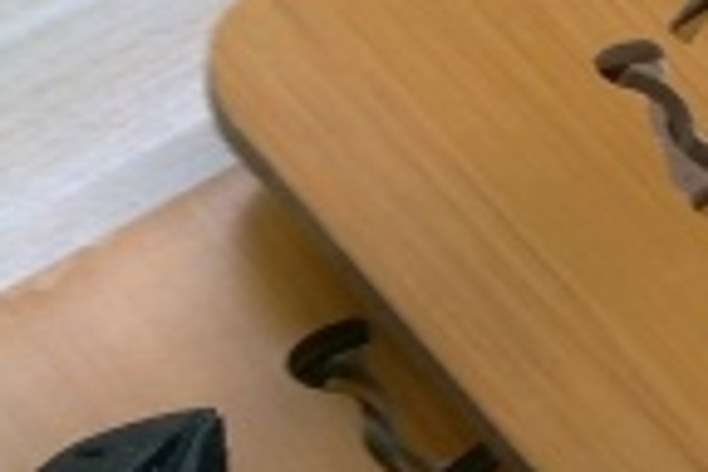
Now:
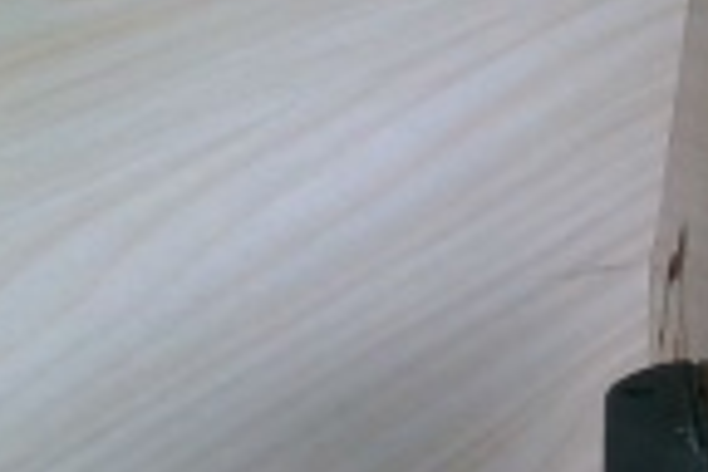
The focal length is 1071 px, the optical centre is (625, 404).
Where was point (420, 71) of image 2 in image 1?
out of view
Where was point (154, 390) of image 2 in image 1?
out of view
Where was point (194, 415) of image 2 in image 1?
out of view
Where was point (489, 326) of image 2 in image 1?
out of view
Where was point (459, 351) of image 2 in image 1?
out of view
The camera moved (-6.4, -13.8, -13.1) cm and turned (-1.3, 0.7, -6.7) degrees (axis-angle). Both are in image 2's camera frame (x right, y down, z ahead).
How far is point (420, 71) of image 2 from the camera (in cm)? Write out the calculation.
Match in image 1: out of view, so can't triangulate
Depth by eye ≈ 30.1 cm
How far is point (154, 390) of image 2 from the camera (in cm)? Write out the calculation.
Match in image 1: out of view, so can't triangulate
Depth by eye ≈ 25.1 cm
